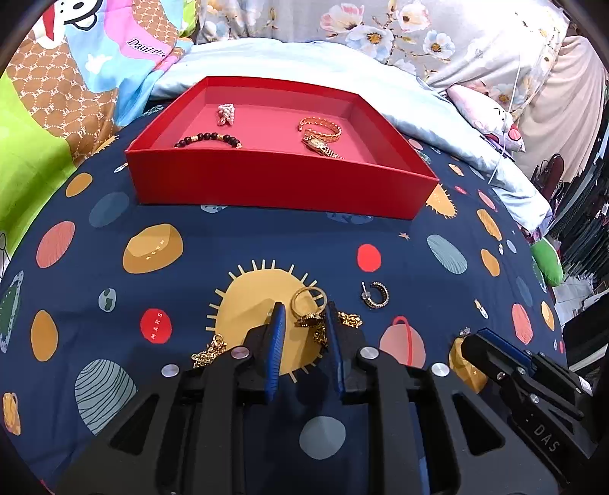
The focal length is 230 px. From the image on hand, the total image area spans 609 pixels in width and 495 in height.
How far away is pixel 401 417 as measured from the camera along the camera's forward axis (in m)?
0.046

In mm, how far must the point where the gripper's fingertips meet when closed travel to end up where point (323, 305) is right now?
12

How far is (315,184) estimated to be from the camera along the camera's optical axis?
0.522ft

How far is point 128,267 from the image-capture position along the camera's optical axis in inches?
4.64

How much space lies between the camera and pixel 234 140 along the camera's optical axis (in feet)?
0.717

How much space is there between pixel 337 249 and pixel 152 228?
132 millimetres

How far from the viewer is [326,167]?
0.147 m

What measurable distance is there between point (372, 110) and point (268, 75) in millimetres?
210

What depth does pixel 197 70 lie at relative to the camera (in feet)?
1.012

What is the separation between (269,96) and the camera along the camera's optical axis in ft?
0.969

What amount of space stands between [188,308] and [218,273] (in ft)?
0.091

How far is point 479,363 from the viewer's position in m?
0.103

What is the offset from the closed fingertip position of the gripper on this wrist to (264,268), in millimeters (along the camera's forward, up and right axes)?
(8, 22, -24)

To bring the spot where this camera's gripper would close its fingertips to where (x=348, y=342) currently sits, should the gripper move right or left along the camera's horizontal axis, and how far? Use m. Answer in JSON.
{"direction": "right", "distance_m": 0.017}

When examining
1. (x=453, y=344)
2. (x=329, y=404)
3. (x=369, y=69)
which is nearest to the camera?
(x=329, y=404)

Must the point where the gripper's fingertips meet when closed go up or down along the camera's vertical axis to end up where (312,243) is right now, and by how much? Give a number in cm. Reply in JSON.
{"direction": "up", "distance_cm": 3.7}

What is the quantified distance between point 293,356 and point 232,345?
3.2 cm

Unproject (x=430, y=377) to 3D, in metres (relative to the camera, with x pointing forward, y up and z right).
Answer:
(0.062, -0.044, 0.042)

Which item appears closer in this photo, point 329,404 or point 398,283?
point 329,404

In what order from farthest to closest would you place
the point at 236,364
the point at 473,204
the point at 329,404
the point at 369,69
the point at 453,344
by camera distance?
the point at 369,69
the point at 473,204
the point at 453,344
the point at 329,404
the point at 236,364

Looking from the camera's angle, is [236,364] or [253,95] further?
[253,95]

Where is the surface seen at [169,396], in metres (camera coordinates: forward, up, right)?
(0.047, -0.041, -0.038)

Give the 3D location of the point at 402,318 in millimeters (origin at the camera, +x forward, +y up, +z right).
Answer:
(141, -47, 65)

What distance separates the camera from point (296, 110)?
1.031ft

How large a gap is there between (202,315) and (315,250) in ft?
0.267

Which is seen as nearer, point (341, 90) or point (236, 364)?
point (236, 364)

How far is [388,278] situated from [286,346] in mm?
84
